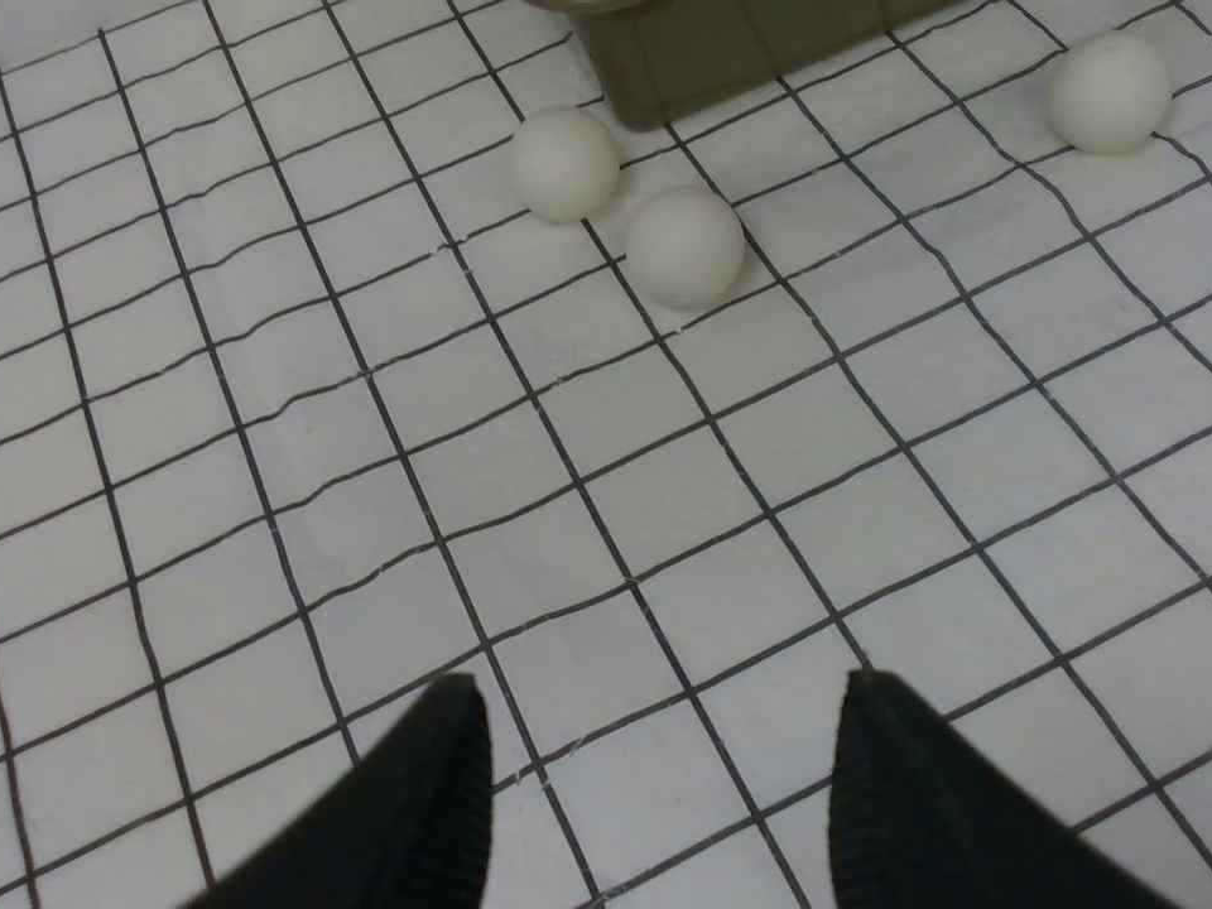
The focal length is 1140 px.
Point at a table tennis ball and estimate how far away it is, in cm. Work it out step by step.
Pixel: (1110, 80)
Endpoints: (1050, 81), (1169, 105)
Apparent span = √((1169 − 1050)² + (105 − 81)²) = 121 px
Actual span ≈ 4.1 cm
Depth = focal length × actual span ÷ apparent span = 1140 × 4.1 ÷ 121 = 38.6 cm
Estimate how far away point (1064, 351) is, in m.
0.371
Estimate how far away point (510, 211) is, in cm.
43.2
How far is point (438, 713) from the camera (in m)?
0.103
